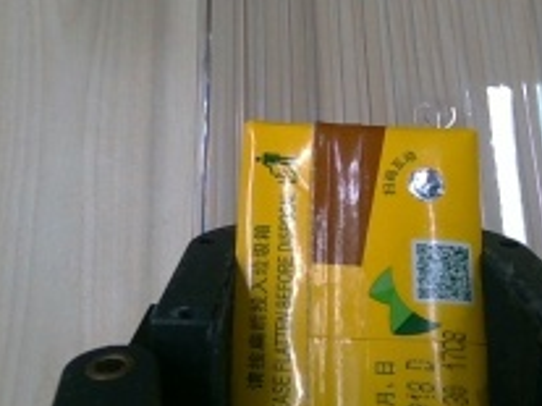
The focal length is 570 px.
The camera depth at the point at (485, 116) is 9 in.
The camera depth at the point at (291, 200) is 3 in.
The camera depth at the point at (255, 6) is 10 in.
The camera depth at the point at (234, 200) is 9 in.
